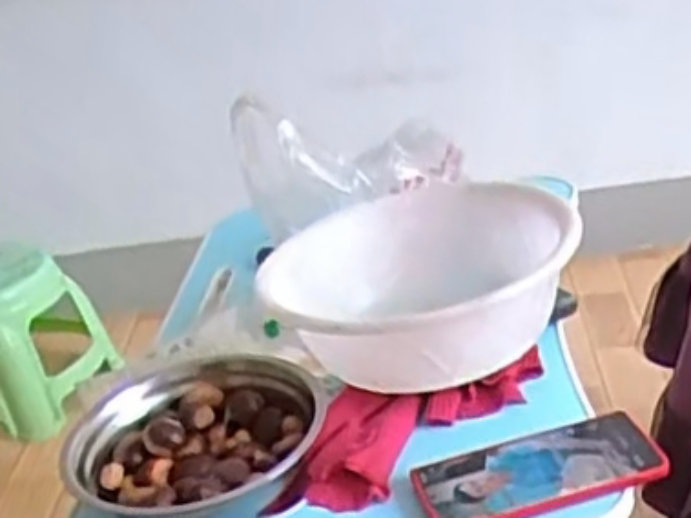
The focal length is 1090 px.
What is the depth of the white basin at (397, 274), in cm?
85.3
